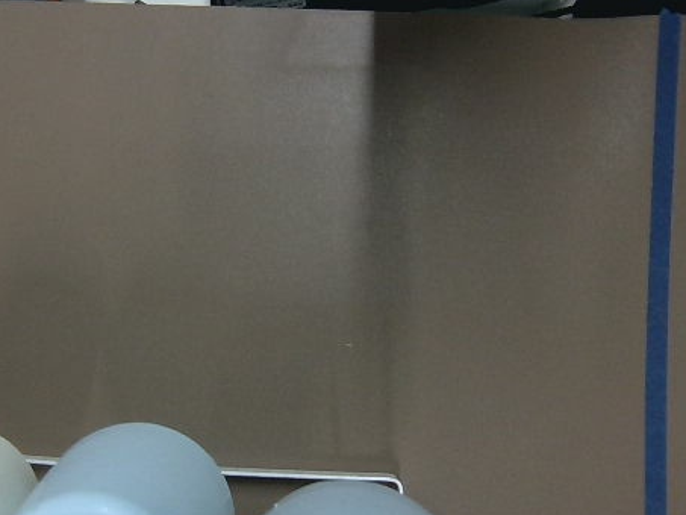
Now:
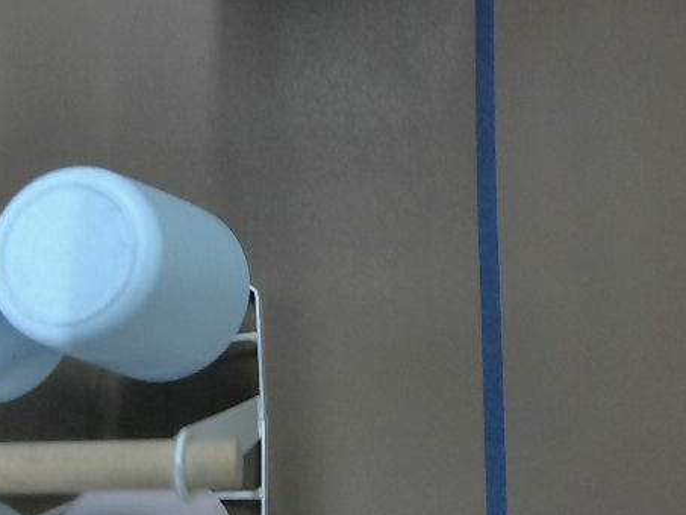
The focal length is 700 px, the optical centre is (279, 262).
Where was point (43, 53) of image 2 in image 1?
[170, 188]
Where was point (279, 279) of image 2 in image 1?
[415, 467]
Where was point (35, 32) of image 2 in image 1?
[163, 164]
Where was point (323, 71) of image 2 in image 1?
[476, 239]
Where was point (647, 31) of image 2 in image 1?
out of view
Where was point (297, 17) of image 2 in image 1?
[450, 176]
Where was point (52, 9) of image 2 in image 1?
[183, 141]
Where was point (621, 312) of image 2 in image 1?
out of view
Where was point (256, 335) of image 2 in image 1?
out of view
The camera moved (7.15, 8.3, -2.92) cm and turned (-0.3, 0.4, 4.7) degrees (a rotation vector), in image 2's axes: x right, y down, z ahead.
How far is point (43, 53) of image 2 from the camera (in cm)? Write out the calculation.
In image 1: (170, 188)
Lens distortion: small
With the camera's turn undone = (170, 188) rotated by (0.3, -0.4, -4.7) degrees = (159, 194)
Shift in y = 194 - 53 = 141 px
Pixels from centre = 194 - 262 = -68 px
Depth = (focal length * move down - pixels from centre * move ahead) / shift = (700 * 8.3 - (-68) * (-2.92)) / 141 = (5810 - 198.56) / 141 = 5611.44 / 141 = 39.8 cm
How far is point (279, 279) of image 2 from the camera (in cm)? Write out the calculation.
In image 1: (415, 467)
Lens distortion: small
With the camera's turn undone = (415, 467) rotated by (0.3, -0.4, -4.7) degrees = (426, 451)
Shift in y = 451 - 279 = 172 px
Pixels from centre = 451 - 262 = 189 px
Depth = (focal length * move down - pixels from centre * move ahead) / shift = (700 * 8.3 - 189 * (-2.92)) / 172 = (5810 - (-551.88)) / 172 = 6361.88 / 172 = 37.0 cm
